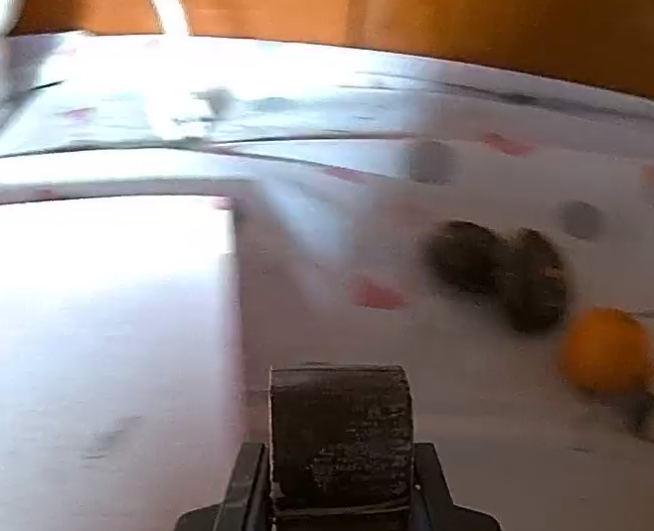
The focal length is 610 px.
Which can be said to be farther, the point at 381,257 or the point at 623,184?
the point at 623,184

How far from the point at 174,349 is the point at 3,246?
10.9 cm

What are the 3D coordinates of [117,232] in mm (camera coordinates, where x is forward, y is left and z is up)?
(277, 98, 16)

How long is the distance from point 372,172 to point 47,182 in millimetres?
190

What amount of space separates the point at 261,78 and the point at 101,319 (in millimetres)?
268

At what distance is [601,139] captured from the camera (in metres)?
0.439

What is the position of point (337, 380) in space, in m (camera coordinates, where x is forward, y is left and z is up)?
(0.109, -0.002, -0.021)

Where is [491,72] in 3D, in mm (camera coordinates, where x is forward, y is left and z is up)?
(475, -135, 160)

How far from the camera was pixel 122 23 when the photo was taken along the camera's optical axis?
460mm

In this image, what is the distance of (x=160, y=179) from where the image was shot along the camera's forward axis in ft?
1.073

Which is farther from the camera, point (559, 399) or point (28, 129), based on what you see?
point (28, 129)

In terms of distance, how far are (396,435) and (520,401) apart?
15.0 centimetres

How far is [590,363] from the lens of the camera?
237mm

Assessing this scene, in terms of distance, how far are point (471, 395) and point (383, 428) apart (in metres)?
0.141

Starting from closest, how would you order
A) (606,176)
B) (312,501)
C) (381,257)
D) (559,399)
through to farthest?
1. (312,501)
2. (559,399)
3. (381,257)
4. (606,176)

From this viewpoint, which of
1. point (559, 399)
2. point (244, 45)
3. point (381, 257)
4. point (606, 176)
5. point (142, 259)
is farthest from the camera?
point (244, 45)

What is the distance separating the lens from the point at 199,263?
0.278 m

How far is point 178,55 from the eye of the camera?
365 millimetres

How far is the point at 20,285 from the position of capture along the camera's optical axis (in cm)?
25.8

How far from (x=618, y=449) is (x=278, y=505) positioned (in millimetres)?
176

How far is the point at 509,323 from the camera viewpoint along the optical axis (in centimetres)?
27.3

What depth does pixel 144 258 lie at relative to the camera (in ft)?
0.912
